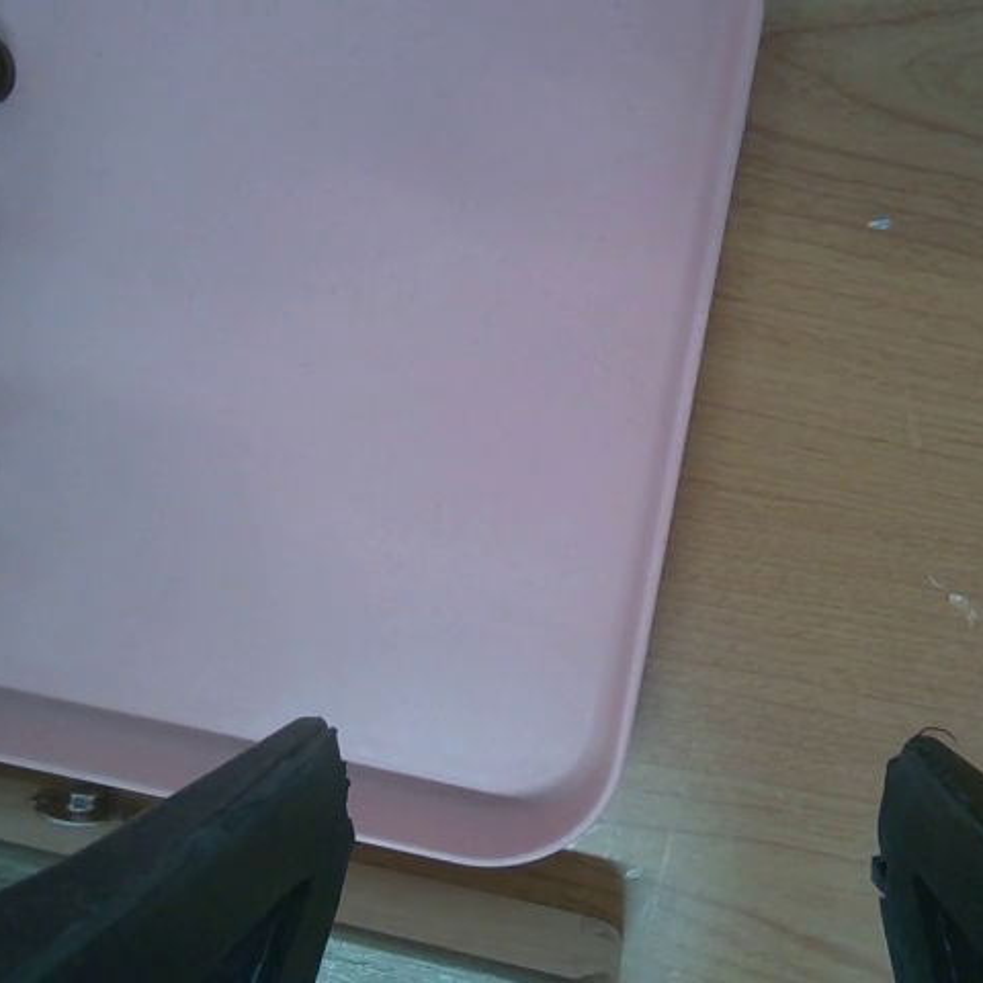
Query: Along the approach vector, what's the offset from the TCP to the pink tray seen at (334,285)?
Result: 110 millimetres
Query: What's the lateral misalignment of the pink tray seen at (334,285) relative to the jaws?
Result: Left by 65 millimetres
Query: Am I supposed to move up or down in my camera frame to point at the pink tray seen at (334,285)?
Result: Up
